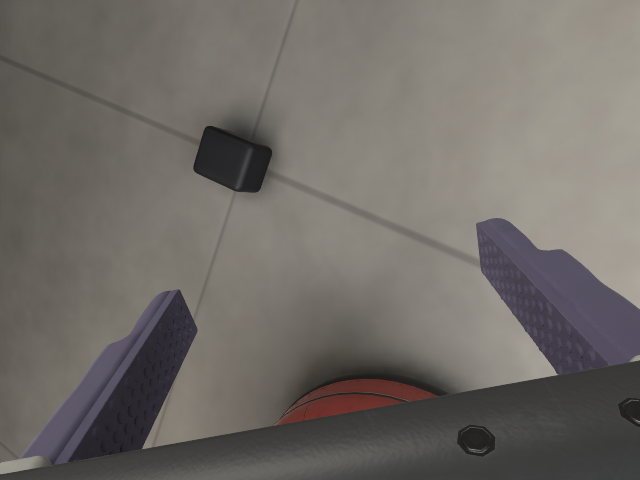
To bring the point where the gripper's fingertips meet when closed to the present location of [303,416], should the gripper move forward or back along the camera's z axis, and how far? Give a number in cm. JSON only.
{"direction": "forward", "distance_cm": 46.5}

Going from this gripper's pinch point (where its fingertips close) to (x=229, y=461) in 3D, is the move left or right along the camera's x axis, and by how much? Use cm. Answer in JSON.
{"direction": "left", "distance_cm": 1.6}

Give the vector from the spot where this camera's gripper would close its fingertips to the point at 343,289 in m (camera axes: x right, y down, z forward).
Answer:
(0.039, 0.074, 0.574)

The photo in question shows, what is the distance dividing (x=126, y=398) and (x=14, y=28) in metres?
1.24

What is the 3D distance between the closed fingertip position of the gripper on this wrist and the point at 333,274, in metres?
0.58

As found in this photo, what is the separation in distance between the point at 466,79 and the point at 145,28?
651mm

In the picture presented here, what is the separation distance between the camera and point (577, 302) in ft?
0.30

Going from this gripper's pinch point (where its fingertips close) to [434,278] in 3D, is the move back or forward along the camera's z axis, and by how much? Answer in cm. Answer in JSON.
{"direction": "forward", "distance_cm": 51.4}

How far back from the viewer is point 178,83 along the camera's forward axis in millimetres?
820

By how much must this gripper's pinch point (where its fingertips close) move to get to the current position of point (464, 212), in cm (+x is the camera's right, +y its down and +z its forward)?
(22.5, -5.8, 48.9)

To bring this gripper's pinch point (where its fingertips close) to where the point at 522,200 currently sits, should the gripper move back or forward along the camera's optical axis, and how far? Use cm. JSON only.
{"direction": "forward", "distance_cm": 45.7}

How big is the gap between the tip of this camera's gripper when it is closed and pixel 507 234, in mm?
63

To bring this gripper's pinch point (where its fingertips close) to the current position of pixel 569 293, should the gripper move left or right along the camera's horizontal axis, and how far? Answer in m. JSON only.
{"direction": "right", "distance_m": 0.055}

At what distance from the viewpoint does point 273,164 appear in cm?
75.7

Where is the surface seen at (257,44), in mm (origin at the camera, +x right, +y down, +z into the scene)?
(-115, -359, 748)

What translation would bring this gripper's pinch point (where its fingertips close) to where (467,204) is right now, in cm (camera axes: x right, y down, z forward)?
(22.8, -7.0, 48.6)

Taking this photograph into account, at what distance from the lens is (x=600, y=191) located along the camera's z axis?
0.57 metres

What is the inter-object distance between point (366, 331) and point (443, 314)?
5.37 inches

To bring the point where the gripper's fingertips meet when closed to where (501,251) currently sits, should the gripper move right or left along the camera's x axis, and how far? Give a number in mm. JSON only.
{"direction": "right", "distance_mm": 51}

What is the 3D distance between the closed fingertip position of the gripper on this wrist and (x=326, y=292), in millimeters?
593
